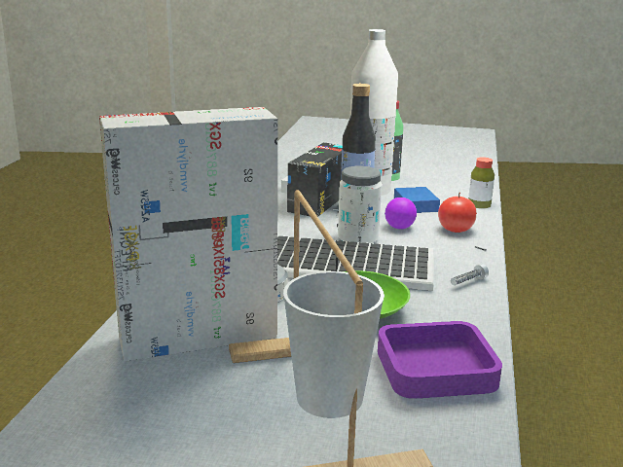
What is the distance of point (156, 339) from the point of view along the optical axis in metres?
0.892

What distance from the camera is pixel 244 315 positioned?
0.920m

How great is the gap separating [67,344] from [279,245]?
1336mm

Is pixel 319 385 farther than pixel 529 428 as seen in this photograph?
No

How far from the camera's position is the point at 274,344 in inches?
35.84

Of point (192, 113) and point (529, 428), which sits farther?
point (529, 428)

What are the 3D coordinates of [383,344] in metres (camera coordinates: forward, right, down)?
(0.889, 0.086, 0.133)

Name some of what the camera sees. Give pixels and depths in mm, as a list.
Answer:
- bolt (472, 274): 1102 mm
- ball (400, 213): 1268 mm
- box (192, 228): 854 mm

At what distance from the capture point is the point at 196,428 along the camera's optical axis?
2.544 ft

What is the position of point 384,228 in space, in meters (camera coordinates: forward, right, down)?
(1.305, 0.129, -0.009)

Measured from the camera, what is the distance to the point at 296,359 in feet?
2.174

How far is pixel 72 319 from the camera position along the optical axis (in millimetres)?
2419

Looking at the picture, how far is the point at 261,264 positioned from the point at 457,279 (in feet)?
1.082

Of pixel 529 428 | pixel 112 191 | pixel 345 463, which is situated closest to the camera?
pixel 345 463

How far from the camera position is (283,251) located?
1160 millimetres

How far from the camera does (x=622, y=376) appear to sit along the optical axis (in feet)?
7.153

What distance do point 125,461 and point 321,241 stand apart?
0.557m

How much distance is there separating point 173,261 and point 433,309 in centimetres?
37.6
